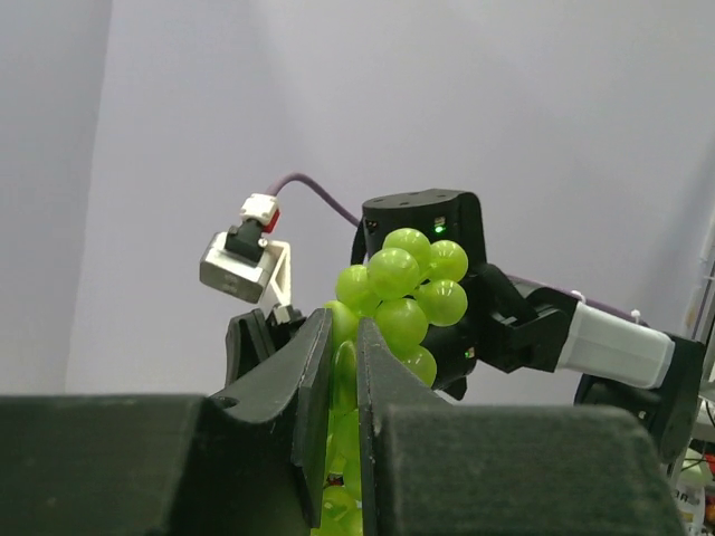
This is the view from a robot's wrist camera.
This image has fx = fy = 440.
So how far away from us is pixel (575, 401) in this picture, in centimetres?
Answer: 47.0
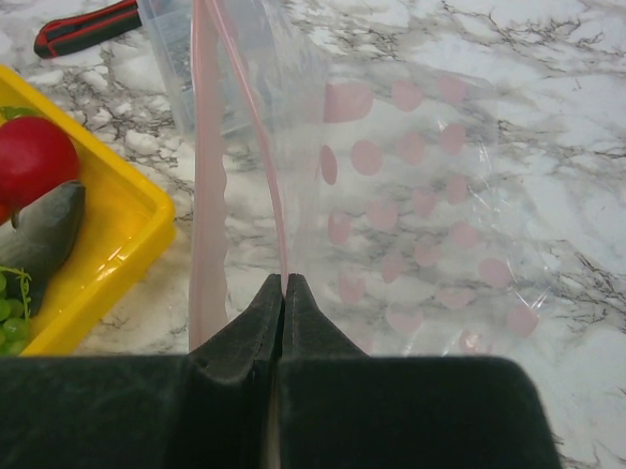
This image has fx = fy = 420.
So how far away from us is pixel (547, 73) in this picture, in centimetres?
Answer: 43.4
